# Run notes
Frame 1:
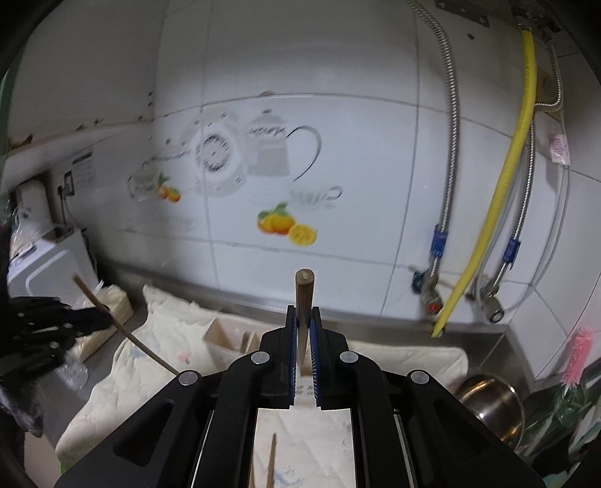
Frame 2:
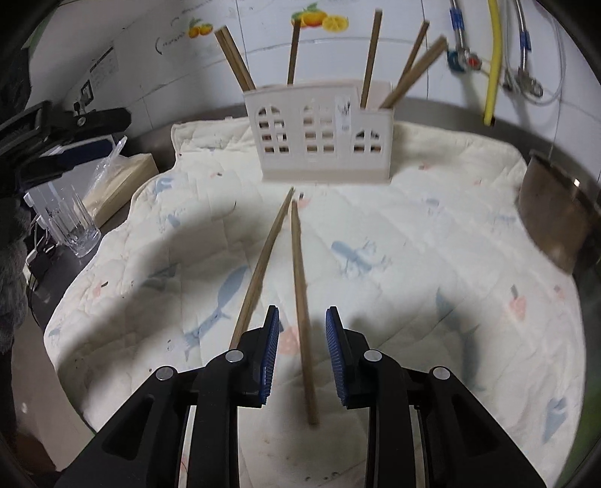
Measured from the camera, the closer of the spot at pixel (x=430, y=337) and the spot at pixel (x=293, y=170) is the spot at pixel (x=430, y=337).
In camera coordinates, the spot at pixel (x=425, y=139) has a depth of 31.7 centimeters.
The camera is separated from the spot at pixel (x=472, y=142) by 28.6 centimeters.
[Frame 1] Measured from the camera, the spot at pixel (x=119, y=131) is 34.4 centimeters away.
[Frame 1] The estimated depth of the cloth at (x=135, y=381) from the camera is 33.5 centimeters.
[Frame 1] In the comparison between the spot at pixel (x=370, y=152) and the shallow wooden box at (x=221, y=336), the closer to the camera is the spot at pixel (x=370, y=152).
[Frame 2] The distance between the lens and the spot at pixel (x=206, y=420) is 4.8 centimeters.
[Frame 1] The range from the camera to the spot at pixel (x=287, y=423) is 31.5 centimeters.
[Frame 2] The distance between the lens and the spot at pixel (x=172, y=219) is 30.7 centimeters.
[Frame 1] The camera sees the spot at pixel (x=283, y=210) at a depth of 35.7 centimeters.
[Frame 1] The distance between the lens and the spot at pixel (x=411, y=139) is 26.2 centimeters.
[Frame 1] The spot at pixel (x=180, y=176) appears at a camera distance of 36.8 centimeters.
